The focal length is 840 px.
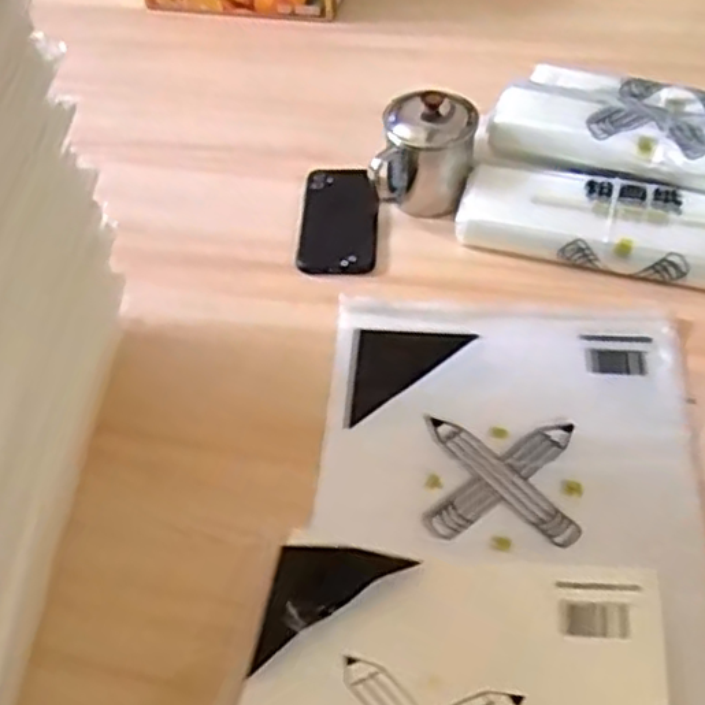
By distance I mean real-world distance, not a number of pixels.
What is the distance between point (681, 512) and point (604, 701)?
165 mm

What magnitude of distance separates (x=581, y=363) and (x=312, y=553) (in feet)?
0.922

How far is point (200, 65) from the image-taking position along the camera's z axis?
3.094 ft

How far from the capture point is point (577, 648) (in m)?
0.530

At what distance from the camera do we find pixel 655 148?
29.89 inches

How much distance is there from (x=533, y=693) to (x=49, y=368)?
36.4 cm

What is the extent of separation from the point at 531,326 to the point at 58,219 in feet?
1.319

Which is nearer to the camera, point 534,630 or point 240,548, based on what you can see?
point 534,630

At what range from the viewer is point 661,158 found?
75.8cm

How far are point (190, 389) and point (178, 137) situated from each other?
0.288 m

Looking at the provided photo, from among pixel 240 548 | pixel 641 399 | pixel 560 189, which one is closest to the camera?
pixel 240 548

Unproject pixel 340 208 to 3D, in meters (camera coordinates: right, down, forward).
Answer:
(-0.012, -0.142, 0.830)

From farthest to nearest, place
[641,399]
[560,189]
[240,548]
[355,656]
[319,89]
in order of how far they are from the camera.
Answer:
1. [319,89]
2. [560,189]
3. [641,399]
4. [240,548]
5. [355,656]

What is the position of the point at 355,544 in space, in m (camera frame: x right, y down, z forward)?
(0.002, 0.138, 0.602)

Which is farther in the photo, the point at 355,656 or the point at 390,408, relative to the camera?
the point at 390,408

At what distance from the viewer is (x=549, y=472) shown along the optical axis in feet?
2.102

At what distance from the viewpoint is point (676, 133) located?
75.9 cm

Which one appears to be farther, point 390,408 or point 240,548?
point 390,408

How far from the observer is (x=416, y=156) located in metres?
0.798

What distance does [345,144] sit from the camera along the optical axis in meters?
0.885

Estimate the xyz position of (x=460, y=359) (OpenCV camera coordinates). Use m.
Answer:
(0.092, 0.006, 0.715)

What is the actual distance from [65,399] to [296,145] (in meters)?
0.424

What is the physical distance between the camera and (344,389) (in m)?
0.695
